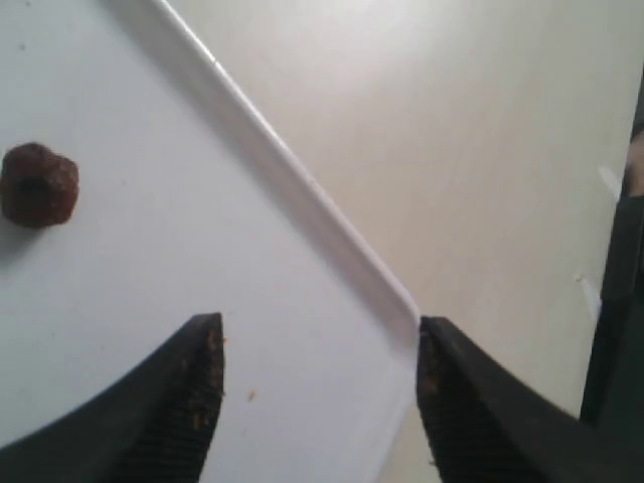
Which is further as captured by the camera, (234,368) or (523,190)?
(523,190)

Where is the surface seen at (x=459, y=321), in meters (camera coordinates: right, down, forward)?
(0.085, 0.063, 0.305)

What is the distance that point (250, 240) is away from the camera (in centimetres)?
22.2

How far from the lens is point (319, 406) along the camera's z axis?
0.231m

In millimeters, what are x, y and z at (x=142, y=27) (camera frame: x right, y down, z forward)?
(-73, -79, 205)

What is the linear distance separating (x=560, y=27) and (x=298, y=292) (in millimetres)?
389

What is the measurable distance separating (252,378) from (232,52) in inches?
5.84

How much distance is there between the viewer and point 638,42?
593 mm

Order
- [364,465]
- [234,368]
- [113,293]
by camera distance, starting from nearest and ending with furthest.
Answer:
1. [113,293]
2. [234,368]
3. [364,465]

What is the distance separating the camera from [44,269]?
17.1 cm

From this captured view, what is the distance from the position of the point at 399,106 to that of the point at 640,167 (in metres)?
0.772

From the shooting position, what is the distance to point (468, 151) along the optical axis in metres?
0.341

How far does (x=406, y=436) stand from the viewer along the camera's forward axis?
0.867ft

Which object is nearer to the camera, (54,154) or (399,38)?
(54,154)

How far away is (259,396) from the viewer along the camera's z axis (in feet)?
0.698

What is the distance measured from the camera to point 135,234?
191mm

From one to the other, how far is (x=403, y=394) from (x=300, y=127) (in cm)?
14.9

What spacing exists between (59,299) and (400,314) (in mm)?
167

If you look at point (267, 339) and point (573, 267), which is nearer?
point (267, 339)

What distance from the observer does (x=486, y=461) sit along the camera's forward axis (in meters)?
0.078

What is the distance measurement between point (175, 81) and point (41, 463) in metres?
0.177

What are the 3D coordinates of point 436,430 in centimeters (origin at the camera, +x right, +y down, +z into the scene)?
(2.4, 4.4, 10.4)

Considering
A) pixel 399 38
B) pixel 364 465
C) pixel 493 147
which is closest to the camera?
pixel 364 465
